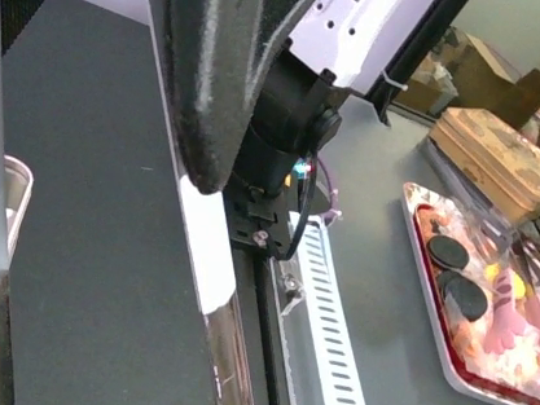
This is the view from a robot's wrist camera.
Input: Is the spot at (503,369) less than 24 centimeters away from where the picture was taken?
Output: nope
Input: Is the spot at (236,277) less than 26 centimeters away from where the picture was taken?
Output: nope
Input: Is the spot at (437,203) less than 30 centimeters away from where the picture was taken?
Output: nope
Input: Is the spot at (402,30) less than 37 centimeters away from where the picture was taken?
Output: nope
